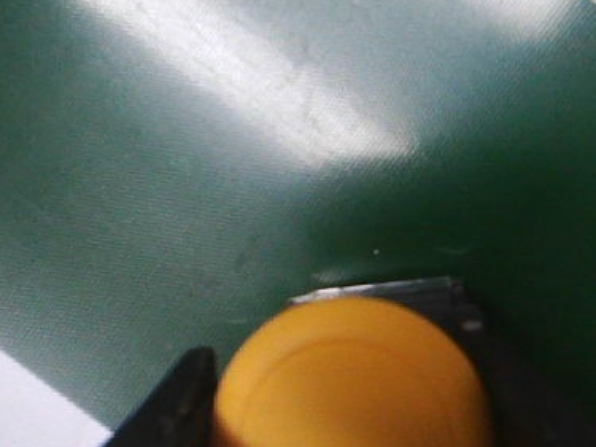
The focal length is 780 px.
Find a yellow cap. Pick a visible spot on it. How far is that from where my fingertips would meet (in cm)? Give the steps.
Where the fingertips would meet: pixel (357, 406), depth ≈ 11.7 cm
Yellow cap: pixel (350, 439), depth ≈ 9.4 cm
Forward = object depth − fingertip depth = 9.4 − 11.7 = -2.3 cm
Right of the fingertips ≈ -0.1 cm
Down from the fingertips ≈ -0.2 cm
Total distance = √(forward² + right² + down²) = √((-2.3)² + (-0.1)² + (-0.2)²) = 2.3 cm
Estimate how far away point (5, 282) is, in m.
0.185
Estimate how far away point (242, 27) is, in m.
0.180
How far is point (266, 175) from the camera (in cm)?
18.0
